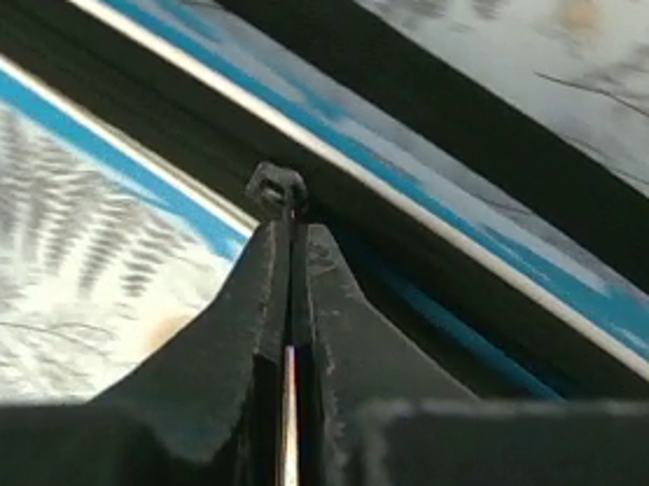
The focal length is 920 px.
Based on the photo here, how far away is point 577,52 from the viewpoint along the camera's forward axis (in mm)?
305

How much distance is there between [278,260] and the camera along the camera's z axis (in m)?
0.125

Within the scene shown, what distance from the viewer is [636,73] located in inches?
11.78

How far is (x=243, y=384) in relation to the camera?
3.36 inches

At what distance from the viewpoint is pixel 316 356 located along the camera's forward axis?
0.307 ft

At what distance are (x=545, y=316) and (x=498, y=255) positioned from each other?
0.046 feet

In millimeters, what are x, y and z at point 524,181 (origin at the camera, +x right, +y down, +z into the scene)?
(62, -20, 284)

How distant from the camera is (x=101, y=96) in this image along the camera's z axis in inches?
7.36

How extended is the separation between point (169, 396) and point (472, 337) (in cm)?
10.4

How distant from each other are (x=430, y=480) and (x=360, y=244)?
5.65 inches

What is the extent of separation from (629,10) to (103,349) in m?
0.232

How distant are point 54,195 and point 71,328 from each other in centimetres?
5.5

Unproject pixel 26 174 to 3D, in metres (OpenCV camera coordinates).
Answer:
(-0.125, -0.029, 0.381)

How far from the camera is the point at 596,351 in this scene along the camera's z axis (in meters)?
0.172

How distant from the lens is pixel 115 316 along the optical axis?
364mm

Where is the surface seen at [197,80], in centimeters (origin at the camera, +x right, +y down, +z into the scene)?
(-2.5, -3.2, 17.8)

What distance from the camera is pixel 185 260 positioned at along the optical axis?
0.354 m
